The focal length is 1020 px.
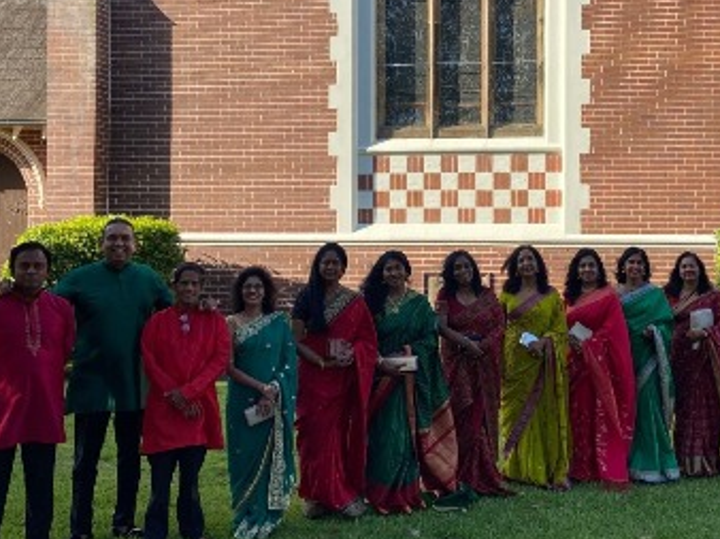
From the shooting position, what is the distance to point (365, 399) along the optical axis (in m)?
6.51

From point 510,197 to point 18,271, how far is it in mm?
8182

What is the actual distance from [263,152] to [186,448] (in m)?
8.01

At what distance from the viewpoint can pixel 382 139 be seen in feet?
43.6

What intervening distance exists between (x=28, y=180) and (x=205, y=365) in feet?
37.3

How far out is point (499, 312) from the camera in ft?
22.9

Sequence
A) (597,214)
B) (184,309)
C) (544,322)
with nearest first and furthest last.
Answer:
(184,309) < (544,322) < (597,214)

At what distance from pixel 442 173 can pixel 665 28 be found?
3.34m

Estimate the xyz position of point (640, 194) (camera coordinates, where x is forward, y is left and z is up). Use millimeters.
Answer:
(12281, -3465, 917)

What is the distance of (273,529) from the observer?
20.5ft

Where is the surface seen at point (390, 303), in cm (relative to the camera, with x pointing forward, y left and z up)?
(675, -21, -22)

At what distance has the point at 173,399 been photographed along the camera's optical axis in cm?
573

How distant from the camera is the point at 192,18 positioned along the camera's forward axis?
1357 cm

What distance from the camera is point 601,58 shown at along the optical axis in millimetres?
12309

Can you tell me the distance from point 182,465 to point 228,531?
2.15 ft

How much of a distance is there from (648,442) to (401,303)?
2.13m

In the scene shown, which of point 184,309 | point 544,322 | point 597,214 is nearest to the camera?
point 184,309

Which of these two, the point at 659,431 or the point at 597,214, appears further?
the point at 597,214

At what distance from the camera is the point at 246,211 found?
44.4 feet

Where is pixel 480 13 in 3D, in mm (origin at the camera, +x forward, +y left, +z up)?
(12908, -1552, 3311)

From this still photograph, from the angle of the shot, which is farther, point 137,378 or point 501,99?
point 501,99

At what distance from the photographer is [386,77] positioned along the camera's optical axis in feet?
43.6

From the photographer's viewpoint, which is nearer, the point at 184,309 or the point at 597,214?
the point at 184,309
